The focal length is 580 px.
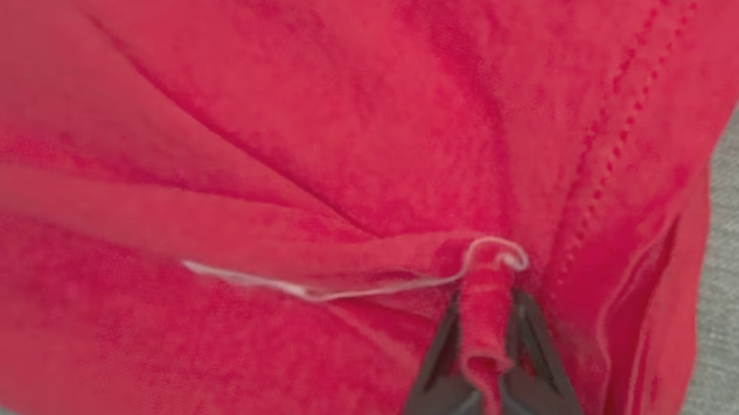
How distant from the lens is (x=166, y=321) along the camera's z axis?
5.15 inches

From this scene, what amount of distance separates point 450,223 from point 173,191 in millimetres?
61

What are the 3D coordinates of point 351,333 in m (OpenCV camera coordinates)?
(-0.004, 0.025, 0.112)

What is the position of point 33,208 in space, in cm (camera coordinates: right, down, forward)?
(-7.6, 0.1, 14.4)

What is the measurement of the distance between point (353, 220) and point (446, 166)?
21mm

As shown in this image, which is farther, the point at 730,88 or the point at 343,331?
the point at 343,331

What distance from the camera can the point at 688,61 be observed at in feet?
0.28

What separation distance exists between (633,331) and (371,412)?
0.167ft

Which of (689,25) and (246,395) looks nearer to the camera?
(689,25)

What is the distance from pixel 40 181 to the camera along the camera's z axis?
0.14 m

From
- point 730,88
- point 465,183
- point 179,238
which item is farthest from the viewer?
point 179,238

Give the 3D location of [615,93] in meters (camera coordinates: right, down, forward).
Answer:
(0.039, -0.018, 0.089)

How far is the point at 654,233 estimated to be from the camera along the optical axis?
0.277 feet

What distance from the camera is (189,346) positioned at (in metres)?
0.13

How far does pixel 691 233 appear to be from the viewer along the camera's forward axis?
87 mm

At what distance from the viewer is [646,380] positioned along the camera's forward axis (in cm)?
8.6

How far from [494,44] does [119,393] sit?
4.21 inches

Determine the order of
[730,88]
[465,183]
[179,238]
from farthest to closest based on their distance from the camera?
[179,238] > [465,183] > [730,88]

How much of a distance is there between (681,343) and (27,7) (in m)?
0.16

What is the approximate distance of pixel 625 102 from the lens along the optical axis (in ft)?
0.29

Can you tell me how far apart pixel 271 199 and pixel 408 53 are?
0.04m

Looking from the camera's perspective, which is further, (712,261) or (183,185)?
(183,185)

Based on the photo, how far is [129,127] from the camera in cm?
13.5
